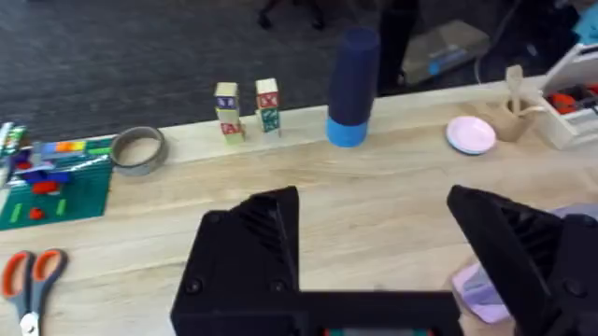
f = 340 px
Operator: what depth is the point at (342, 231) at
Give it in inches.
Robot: approx. 20.3 in
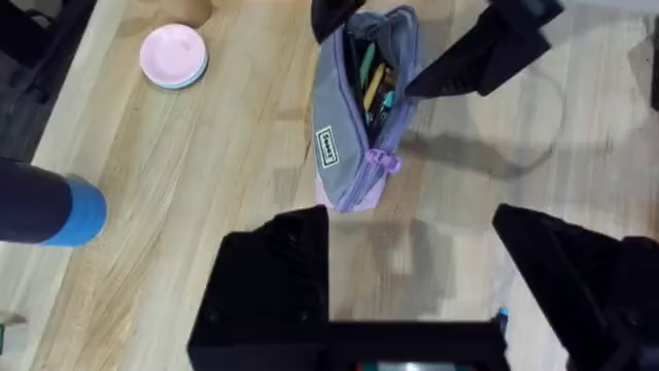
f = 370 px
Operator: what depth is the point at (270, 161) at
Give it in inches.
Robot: approx. 17.2 in
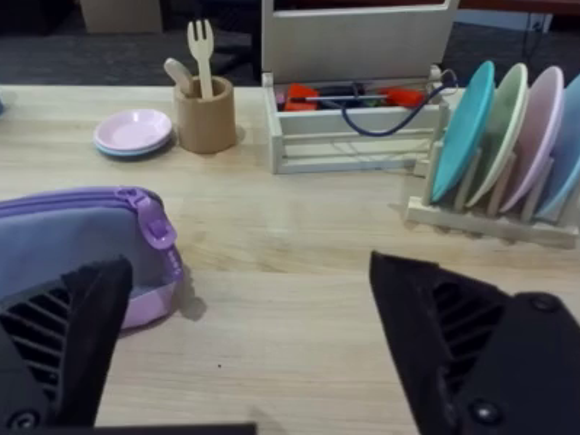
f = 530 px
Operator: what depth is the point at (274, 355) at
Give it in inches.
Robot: approx. 13.5 in
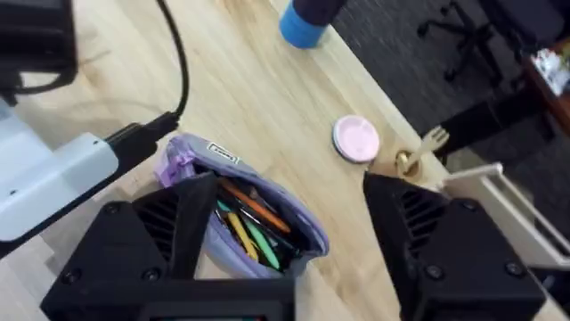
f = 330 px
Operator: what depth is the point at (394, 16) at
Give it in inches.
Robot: approx. 83.8 in
